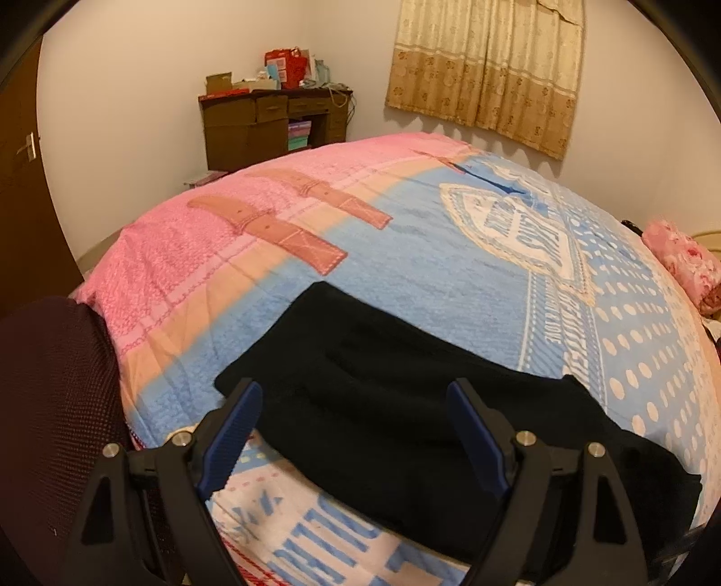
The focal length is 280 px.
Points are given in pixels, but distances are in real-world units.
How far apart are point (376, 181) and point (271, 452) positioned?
43.7 cm

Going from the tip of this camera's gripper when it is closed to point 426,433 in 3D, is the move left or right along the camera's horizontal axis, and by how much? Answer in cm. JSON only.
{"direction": "right", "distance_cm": 4.9}

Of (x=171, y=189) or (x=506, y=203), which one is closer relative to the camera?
(x=506, y=203)

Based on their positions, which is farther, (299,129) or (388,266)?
(299,129)

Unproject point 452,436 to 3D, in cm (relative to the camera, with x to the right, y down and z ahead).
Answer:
(6.7, 8.7, 16.3)

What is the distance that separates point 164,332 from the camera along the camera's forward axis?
0.720 feet

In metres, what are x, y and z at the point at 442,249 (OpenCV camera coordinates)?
(0.118, -0.077, 0.343)

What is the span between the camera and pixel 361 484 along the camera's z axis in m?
0.149

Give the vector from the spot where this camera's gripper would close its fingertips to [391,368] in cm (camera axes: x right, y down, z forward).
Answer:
(2.9, 1.0, 6.9)

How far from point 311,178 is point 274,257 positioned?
200mm

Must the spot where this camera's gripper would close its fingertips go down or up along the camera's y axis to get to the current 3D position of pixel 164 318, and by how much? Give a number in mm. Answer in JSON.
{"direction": "up", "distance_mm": 24}

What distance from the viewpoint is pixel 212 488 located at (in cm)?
5.8

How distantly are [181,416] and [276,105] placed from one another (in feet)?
6.170

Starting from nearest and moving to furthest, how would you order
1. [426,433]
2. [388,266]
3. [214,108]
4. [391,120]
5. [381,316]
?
[426,433], [381,316], [388,266], [214,108], [391,120]

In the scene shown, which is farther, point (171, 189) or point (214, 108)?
point (171, 189)

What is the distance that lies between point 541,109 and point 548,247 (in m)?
1.903

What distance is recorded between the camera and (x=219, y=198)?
0.360m

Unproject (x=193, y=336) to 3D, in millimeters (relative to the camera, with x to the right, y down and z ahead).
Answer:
(-146, 26, 223)

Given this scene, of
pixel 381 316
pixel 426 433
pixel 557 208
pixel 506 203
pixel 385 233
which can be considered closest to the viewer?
pixel 426 433

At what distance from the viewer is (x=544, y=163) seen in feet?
5.111

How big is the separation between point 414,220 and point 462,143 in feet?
3.591

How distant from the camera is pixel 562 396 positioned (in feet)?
0.584

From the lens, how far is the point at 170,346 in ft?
0.696

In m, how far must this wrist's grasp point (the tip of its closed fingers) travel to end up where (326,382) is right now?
0.062

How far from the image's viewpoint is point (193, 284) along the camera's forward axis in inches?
10.06

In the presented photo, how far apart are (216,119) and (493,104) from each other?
2.005 m

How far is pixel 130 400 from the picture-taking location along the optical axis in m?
0.175
